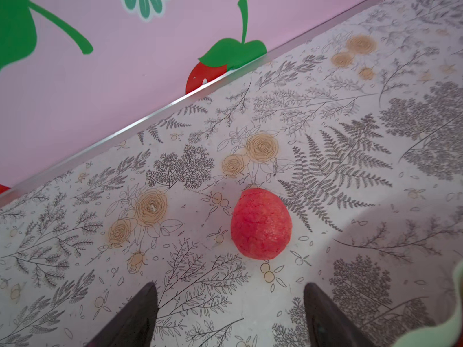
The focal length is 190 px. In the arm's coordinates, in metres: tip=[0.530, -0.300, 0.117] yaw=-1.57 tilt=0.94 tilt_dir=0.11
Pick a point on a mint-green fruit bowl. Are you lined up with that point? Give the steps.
Mint-green fruit bowl: at (445, 335)
Going straight down, the gripper lands at: (246, 288)
Gap right in the picture ≈ 0.115 m
Gap up in the picture ≈ -0.021 m
Picture right, in the arm's axes = (cos(yaw), sin(yaw)) = (cos(-1.57), sin(-1.57)) = (0.001, -1.000)
Picture up, in the arm's axes = (-sin(yaw), cos(yaw)) = (1.000, 0.001)
Move = gap right × picture right + gap up × picture up = 0.115 × (0.001, -1.000) + (-0.021) × (1.000, 0.001) = (-0.021, -0.115) m
Goal = tip + move = (0.530, -0.300) + (-0.021, -0.115) = (0.509, -0.415) m
Distance to move = √((-0.021)² + (-0.115)²) = 0.117 m
Lined up (within 0.02 m)? 0.117 ≥ 0.02, so no
